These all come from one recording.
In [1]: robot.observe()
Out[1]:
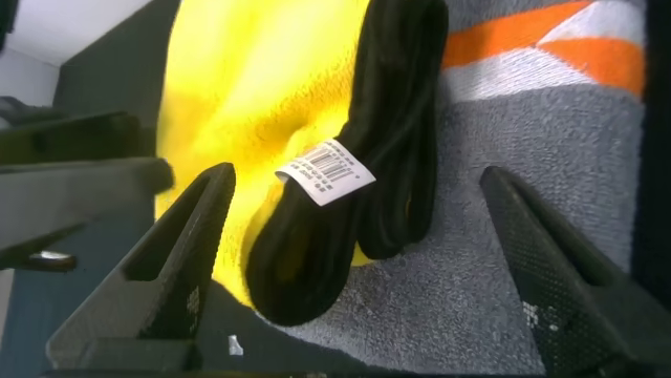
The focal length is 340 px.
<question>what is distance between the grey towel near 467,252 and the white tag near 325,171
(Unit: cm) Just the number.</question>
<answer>6.2</answer>
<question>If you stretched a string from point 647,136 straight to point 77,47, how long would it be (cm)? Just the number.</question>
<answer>77.1</answer>
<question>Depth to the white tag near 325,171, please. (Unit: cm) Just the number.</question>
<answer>10.4</answer>
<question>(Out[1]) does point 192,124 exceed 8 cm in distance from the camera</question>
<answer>Yes</answer>
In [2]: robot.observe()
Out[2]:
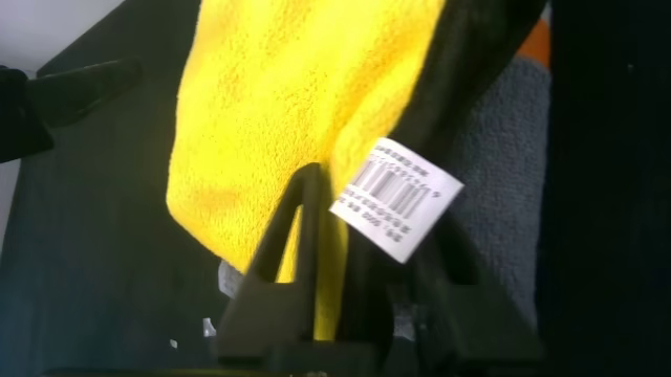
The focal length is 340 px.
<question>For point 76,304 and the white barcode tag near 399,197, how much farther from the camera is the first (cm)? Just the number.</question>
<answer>30.5</answer>
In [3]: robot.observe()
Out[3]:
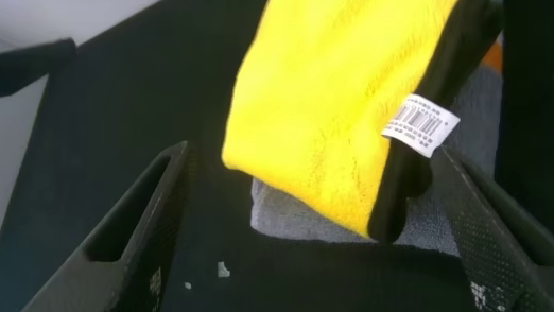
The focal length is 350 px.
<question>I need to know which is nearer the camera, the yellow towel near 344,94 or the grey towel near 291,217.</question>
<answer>yellow towel</answer>
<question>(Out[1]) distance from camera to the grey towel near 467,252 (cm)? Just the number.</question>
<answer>12.4</answer>
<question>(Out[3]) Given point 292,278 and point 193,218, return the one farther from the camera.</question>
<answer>point 193,218</answer>
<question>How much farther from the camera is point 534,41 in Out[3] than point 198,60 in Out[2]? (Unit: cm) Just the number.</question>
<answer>5.0</answer>
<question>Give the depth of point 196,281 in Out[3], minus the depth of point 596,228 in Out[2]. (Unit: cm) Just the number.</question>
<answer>19.3</answer>
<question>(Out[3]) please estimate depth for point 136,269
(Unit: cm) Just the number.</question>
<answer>7.9</answer>
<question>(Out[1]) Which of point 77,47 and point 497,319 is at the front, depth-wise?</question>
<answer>point 497,319</answer>
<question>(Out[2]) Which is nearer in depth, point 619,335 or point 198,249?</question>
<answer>point 619,335</answer>
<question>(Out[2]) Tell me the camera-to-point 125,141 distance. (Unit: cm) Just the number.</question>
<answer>38.6</answer>
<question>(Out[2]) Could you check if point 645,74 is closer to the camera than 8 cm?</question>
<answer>No</answer>
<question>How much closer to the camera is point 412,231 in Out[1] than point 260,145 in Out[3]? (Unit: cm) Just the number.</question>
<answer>8.7</answer>
